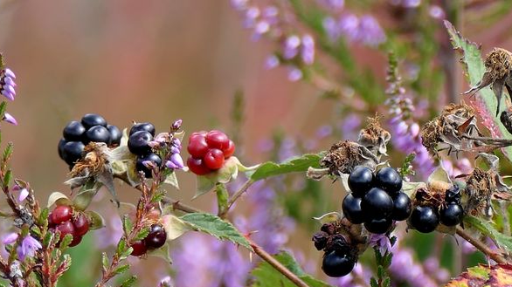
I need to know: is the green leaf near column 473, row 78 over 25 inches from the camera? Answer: no
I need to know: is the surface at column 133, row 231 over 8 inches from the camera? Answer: yes
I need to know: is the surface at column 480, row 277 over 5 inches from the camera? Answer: yes
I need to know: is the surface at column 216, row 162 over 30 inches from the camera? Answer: no
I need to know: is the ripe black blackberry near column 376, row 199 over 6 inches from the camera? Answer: yes
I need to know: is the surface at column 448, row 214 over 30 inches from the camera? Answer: no
